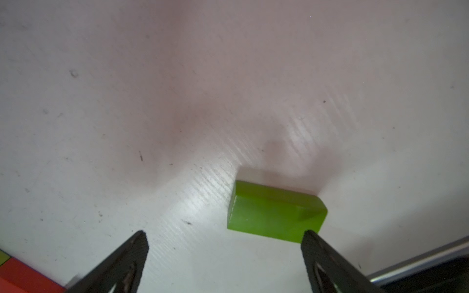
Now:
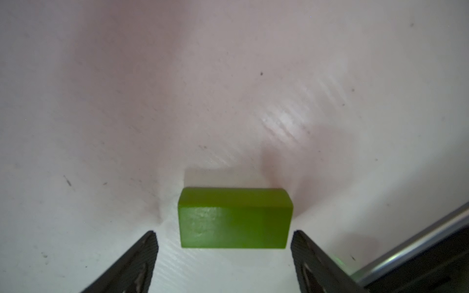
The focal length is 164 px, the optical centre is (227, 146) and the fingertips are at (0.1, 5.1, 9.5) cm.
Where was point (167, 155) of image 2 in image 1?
[229, 151]
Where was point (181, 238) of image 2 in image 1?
[228, 221]
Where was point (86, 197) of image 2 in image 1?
[152, 172]
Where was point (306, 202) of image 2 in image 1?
[334, 211]
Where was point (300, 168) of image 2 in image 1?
[335, 181]
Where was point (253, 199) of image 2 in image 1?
[294, 200]
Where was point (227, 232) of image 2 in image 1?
[267, 222]
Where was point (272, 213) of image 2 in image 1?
[307, 213]
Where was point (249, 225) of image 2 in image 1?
[287, 220]
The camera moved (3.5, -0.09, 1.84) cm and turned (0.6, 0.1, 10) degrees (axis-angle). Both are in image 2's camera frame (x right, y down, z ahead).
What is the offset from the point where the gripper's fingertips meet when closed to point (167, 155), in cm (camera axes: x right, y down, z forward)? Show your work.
Match in image 1: (229, 151)
Lens distortion: small
Without the rotation = (229, 151) rotated by (-0.6, -0.1, -10) degrees = (230, 152)
Disparity in x = 230 - 167 = 63 px
Pixels from centre = 230 - 227 = 3 px
Depth = (focal length * move right - pixels from centre * move ahead) / disparity = (164 * 3.5 - 3 * 1.84) / 63 = (574 - 5.52) / 63 = 568.48 / 63 = 9.0 cm
Right of the camera = (x - centre x) * depth / focal length = (167 - 227) * 9.0 / 164 = -3.3 cm
Down from the camera = (y - centre y) * depth / focal length = (155 - 146) * 9.0 / 164 = 0.5 cm
From the fingertips = (right, down, depth) - fingertips = (-3.3, 0.5, 9.0) - (0.1, 5.1, 9.5) = (-3.4, -4.6, -0.5) cm
Between the fingers? no
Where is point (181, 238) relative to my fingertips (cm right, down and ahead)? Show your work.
Match in image 1: (228, 221)
Lens distortion: small
Without the rotation = (228, 221) rotated by (-0.6, -0.1, -10) degrees = (241, 222)
Disparity in x = 241 - 181 = 60 px
Pixels from centre = 241 - 227 = 14 px
Depth = (focal length * move right - pixels from centre * move ahead) / disparity = (164 * 3.5 - 14 * 1.84) / 60 = (574 - 25.76) / 60 = 548.24 / 60 = 9.1 cm
Right of the camera ≈ -2.5 cm
Down from the camera ≈ 4.8 cm
From the fingertips = (right, down, depth) - fingertips = (-2.5, 4.8, 9.1) - (0.1, 5.1, 9.5) = (-2.6, -0.3, -0.4) cm
Between the fingers? maybe
